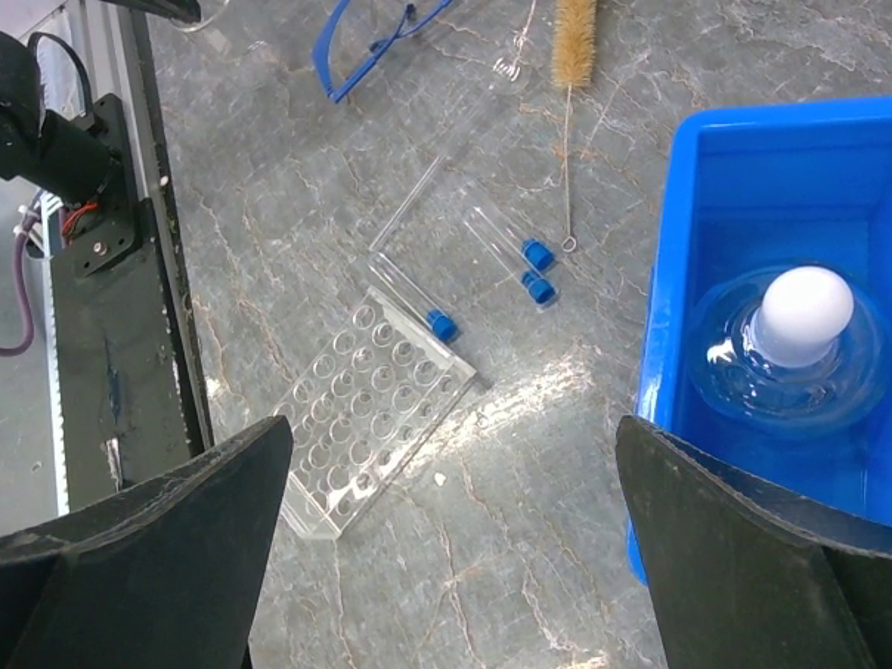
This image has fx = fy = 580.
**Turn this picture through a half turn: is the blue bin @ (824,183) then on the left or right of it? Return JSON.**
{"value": "left"}

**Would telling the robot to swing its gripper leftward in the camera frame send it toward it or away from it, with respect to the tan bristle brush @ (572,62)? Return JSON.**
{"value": "away from it"}

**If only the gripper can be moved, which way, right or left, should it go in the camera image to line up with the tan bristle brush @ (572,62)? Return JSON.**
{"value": "right"}

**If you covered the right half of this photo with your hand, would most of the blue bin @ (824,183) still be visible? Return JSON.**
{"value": "no"}

